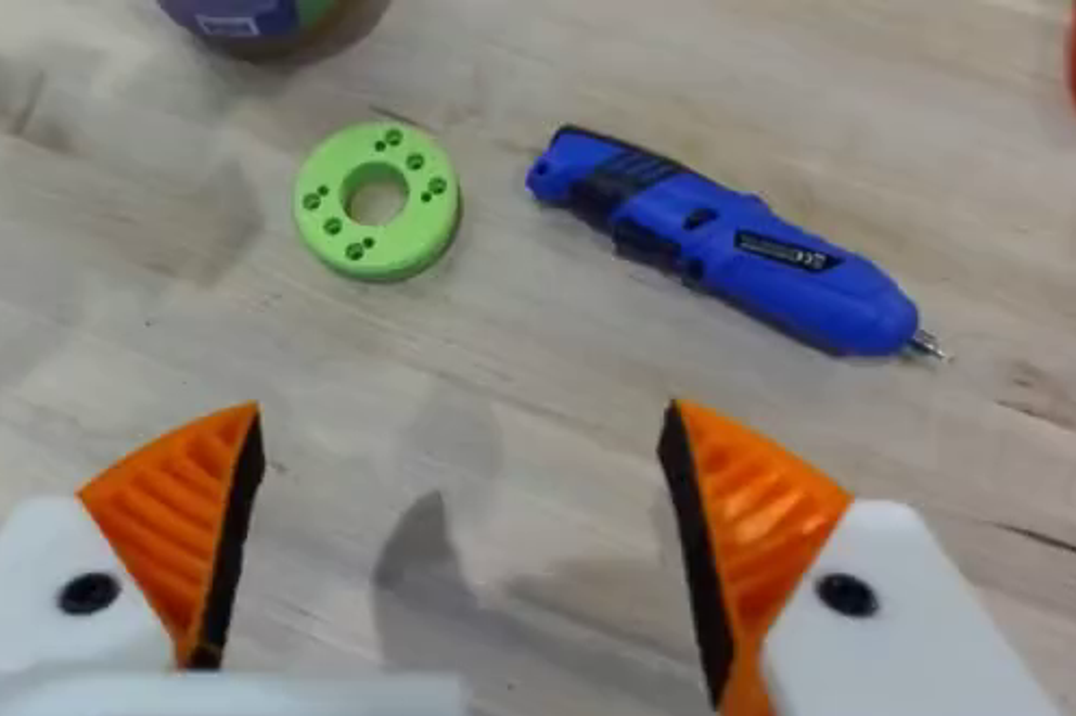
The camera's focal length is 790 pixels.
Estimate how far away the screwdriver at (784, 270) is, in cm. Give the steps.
Real size ≈ 23.1 cm
Opposite edges: (542, 154), (941, 346)
Apparent size = √((941 - 542)² + (346 - 154)²) = 443 px
Distance = focal length · real size / apparent size = 790 · 23.1 / 443 = 41.2 cm
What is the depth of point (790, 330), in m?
0.421
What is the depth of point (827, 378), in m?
0.415
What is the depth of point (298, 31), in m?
0.450
